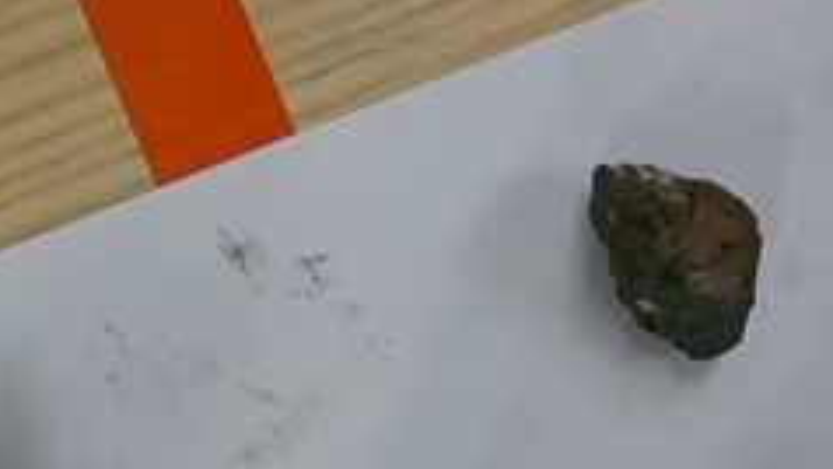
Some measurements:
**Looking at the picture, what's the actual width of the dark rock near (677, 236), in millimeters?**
18 millimetres

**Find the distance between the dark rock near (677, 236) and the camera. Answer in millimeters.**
168 millimetres

